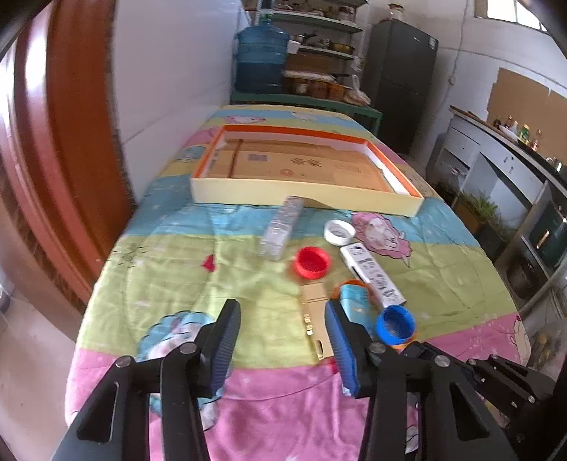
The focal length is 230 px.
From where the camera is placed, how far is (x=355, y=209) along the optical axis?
0.275 metres

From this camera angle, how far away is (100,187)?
177 mm

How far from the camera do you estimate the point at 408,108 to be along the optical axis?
1774mm

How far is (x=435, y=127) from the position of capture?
1.766 metres

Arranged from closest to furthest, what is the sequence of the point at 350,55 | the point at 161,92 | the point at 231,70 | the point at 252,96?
the point at 161,92
the point at 231,70
the point at 252,96
the point at 350,55

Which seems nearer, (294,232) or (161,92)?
(294,232)

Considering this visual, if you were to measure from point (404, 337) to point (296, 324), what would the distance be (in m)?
0.083

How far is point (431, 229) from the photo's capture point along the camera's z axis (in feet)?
0.911

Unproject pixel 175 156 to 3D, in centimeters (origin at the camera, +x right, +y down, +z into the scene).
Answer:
(-19.9, -14.0, 36.9)

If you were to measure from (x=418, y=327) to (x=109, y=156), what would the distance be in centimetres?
35.3

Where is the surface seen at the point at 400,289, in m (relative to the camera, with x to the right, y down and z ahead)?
(0.112, 0.055, 0.190)

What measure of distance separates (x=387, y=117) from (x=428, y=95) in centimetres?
63.5

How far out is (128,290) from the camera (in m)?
0.155

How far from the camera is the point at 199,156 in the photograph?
357 millimetres

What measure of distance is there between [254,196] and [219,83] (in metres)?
0.674

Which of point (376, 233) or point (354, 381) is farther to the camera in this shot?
point (376, 233)

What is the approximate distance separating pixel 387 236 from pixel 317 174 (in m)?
0.141

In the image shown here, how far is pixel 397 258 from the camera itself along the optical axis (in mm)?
223

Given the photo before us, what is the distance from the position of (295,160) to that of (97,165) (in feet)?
0.927

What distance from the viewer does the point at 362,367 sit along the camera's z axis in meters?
0.065

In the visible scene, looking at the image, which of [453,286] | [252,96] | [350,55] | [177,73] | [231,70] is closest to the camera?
[453,286]

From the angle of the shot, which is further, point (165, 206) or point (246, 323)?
point (165, 206)

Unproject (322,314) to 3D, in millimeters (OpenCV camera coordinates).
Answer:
(30, 65, 166)
